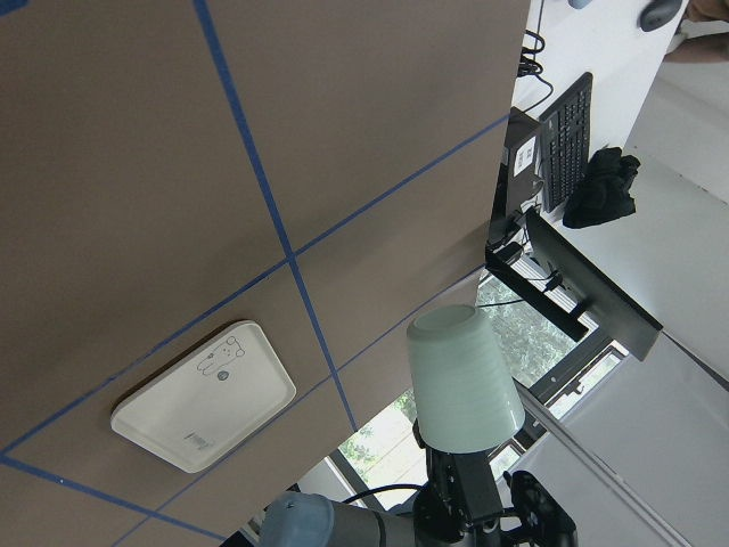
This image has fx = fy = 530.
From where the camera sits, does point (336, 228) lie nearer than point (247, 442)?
Yes
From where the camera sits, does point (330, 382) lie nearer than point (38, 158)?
No
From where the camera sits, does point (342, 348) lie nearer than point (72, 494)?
No
